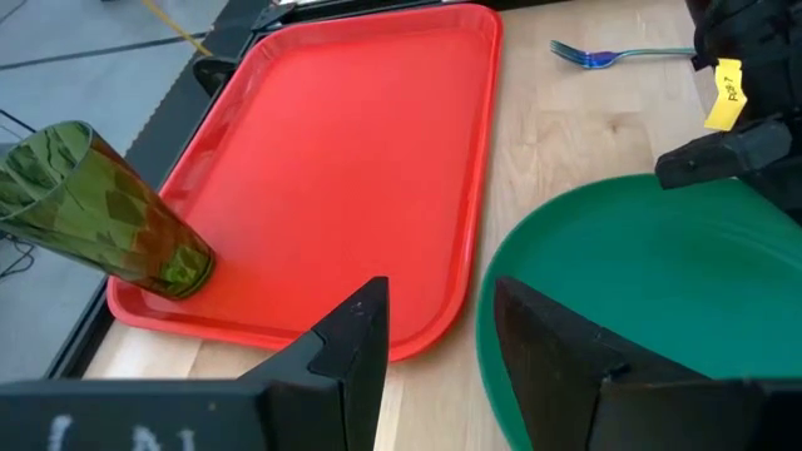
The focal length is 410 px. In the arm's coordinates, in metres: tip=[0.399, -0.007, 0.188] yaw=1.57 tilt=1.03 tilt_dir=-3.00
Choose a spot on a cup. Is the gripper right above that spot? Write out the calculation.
Cup: at (82, 207)
Where the gripper would land: (489, 439)
Offset right in the image: about -0.248 m
Offset up in the image: about 0.128 m
Image right, in the arm's axes = (cos(yaw), sin(yaw)) = (cos(1.57), sin(1.57)) = (0.001, 1.000)
Image up, in the arm's axes = (-sin(yaw), cos(yaw)) = (-1.000, 0.001)
Move = offset right * image right + offset up * image up = -0.248 * (0.001, 1.000) + 0.128 * (-1.000, 0.001) = (-0.128, -0.248) m
Target = tip + move = (0.399, -0.007) + (-0.128, -0.248) = (0.271, -0.255) m
Length of the move = sqrt((-0.128)^2 + (-0.248)^2) = 0.279 m
Lined up (within 0.02 m)? 0.279 >= 0.02, so no
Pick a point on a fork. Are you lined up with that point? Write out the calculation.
Fork: at (594, 60)
Where the gripper would land: (489, 439)
Offset right in the image: about 0.153 m
Offset up in the image: about 0.339 m
Image right, in the arm's axes = (cos(yaw), sin(yaw)) = (cos(1.57), sin(1.57)) = (0.001, 1.000)
Image up, in the arm's axes = (-sin(yaw), cos(yaw)) = (-1.000, 0.001)
Move = offset right * image right + offset up * image up = 0.153 * (0.001, 1.000) + 0.339 * (-1.000, 0.001) = (-0.339, 0.153) m
Target = tip + move = (0.399, -0.007) + (-0.339, 0.153) = (0.060, 0.146) m
Length of the move = sqrt((-0.339)^2 + 0.153^2) = 0.372 m
Lined up (within 0.02 m)? 0.372 >= 0.02, so no
